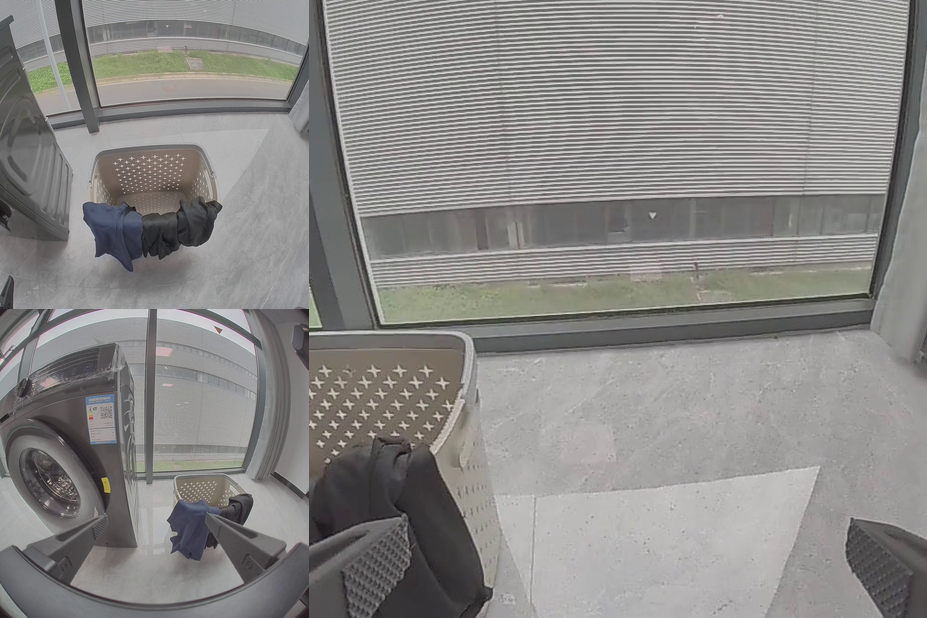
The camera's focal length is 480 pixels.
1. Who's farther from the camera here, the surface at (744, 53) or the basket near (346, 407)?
the surface at (744, 53)
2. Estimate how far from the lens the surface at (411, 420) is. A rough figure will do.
66 centimetres
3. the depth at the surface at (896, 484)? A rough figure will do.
78 centimetres
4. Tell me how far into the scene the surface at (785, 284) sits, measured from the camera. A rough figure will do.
130 centimetres
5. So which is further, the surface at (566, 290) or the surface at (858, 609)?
the surface at (566, 290)
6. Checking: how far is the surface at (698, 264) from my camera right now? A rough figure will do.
124 centimetres
